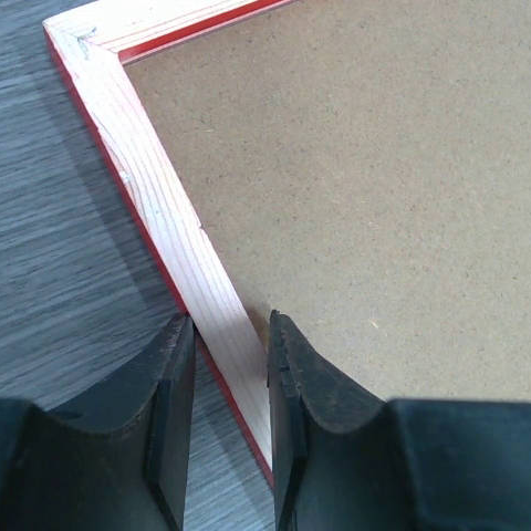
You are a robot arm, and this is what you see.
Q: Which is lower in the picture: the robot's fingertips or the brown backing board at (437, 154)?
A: the robot's fingertips
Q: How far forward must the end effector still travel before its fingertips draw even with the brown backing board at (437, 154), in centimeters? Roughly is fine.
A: 6 cm
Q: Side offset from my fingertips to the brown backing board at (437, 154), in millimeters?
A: 76 mm right
